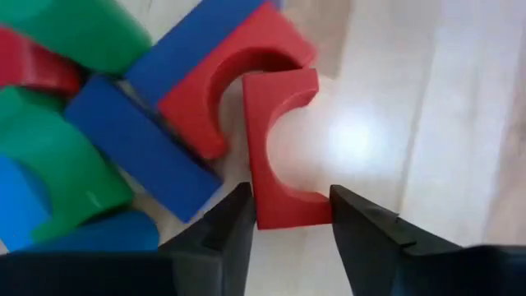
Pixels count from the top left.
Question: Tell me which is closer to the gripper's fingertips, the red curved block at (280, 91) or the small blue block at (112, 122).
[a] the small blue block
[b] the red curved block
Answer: [b]

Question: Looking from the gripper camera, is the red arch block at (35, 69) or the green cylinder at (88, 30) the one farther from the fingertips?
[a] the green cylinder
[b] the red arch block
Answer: [b]

